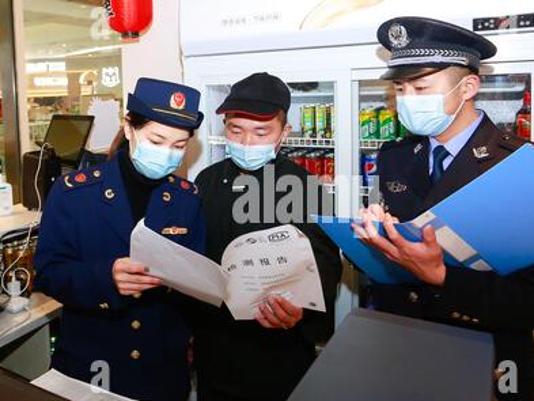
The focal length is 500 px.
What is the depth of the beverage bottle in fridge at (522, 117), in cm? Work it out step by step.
Opposite edges: (526, 89), (526, 139)
Physical size ≈ 20.0 cm
Apparent size = 139 − 89 = 50 px
Distance from the camera = focal length × physical size ÷ apparent size = 500 × 20.0 ÷ 50 = 200.0 cm
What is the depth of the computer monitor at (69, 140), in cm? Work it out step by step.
Opposite edges: (80, 114), (63, 165)
Physical size ≈ 30.7 cm
Apparent size = √((80 − 63)² + (165 − 114)²) = 54 px
Distance from the camera = focal length × physical size ÷ apparent size = 500 × 30.7 ÷ 54 = 284.3 cm
